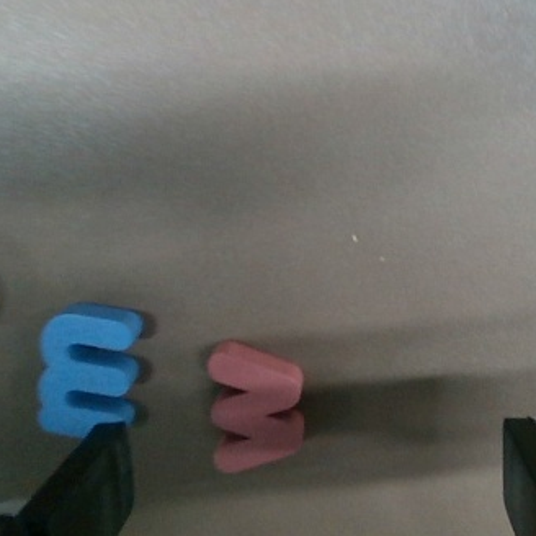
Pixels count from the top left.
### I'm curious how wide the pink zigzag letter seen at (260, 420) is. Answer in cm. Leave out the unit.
2.4

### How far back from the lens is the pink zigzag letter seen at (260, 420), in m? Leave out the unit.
0.171

